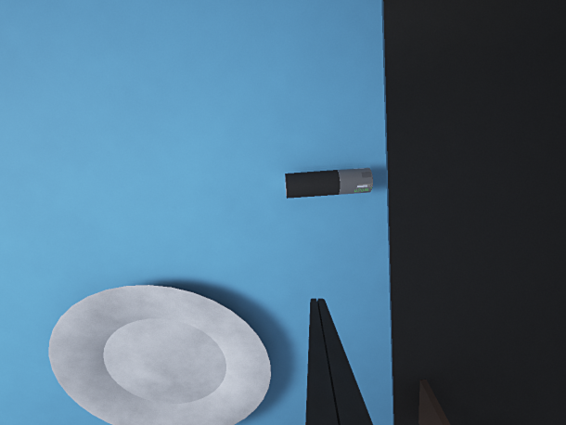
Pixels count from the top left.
1. farther from camera: the battery at pixel x=328, y=183 than the surface at x=487, y=25? Yes or no?
no
2. What is the distance between the camera and the plate at pixel x=160, y=361?
322mm
3. Find the depth of the surface at x=507, y=404.
1865mm
4. what depth is the surface at x=254, y=369 at
321mm
5. How far is the surface at x=262, y=79 from where the picture was taken?
208mm
6. What's the depth of the surface at x=147, y=80 in this frame?
204mm
7. In this picture, how far from the camera is the surface at x=56, y=18?
186mm
8. The surface at x=364, y=186 is how far from the camera?
224mm
